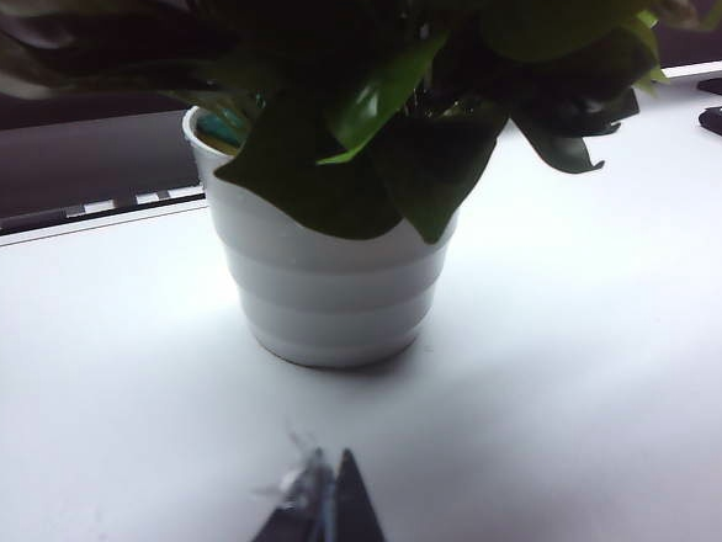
Input: how far to strafe and how far to raise or lower to aim at the plant
(in inches)
Output: right 0.1 inches; up 1.7 inches
Input: depth of the white ribbed pot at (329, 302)
(in inches)
Output: 11.4 inches
Input: Determine the left-right offset of the white ribbed pot from the fingertips. (in inches)
Output: left 0.8 inches
Input: What is the forward (approach-axis) distance from the jaw tips to the plant? (in inches)
Output: 4.2 inches
